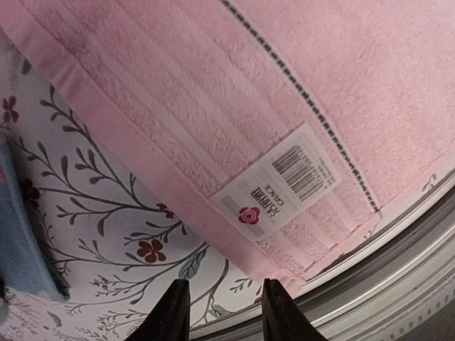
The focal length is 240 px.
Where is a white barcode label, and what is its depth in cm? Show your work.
Pixel: (296, 173)
Endpoints: (233, 223), (324, 151)
Apparent size = √((324 − 233)² + (223 − 151)²) = 116 px
True size ≈ 5.1 cm
Depth = focal length × true size / apparent size = 240 × 5.1 / 116 = 10.6 cm
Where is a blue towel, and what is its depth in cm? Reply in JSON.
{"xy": [25, 273], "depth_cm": 12.2}
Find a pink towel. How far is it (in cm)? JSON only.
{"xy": [281, 121], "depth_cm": 9.0}
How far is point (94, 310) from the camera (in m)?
0.137
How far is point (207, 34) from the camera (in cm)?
7.9
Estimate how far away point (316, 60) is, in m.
0.081
